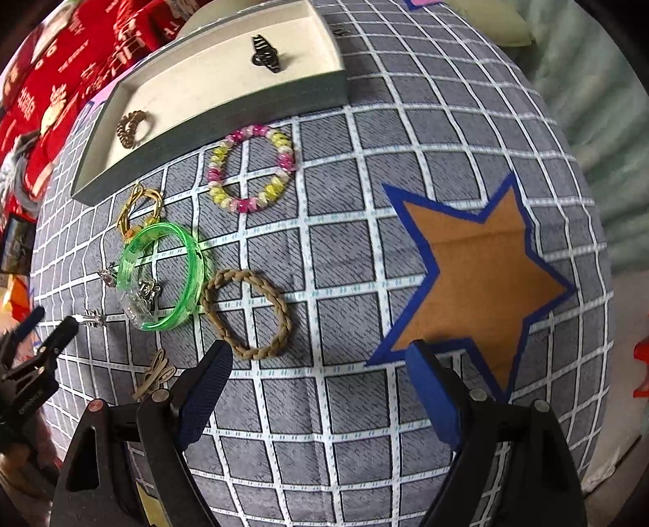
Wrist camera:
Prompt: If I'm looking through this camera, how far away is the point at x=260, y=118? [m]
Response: around 0.159 metres

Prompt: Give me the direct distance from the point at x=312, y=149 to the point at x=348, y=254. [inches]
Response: around 3.0 inches

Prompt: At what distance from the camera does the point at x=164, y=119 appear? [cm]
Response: around 18.7 centimetres

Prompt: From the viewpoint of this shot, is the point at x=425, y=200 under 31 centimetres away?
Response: yes

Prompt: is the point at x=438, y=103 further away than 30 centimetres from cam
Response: no

